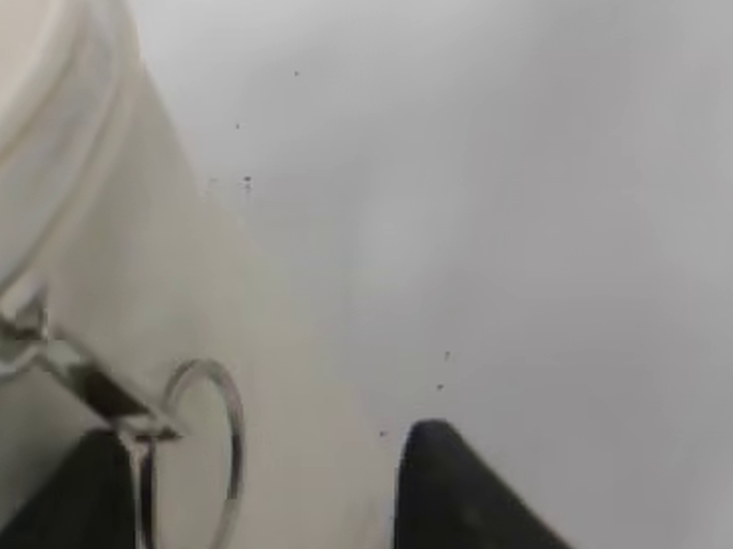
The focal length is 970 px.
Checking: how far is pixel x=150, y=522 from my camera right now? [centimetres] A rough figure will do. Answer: Its depth is about 13cm.
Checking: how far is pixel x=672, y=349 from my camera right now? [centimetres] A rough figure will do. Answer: I'd estimate 19cm.
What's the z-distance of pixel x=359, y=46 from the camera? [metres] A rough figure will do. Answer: About 0.25m from the camera.
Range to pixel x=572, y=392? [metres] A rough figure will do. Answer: Close to 0.19m.
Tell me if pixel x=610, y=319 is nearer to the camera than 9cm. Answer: no
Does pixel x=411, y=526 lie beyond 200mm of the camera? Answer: no
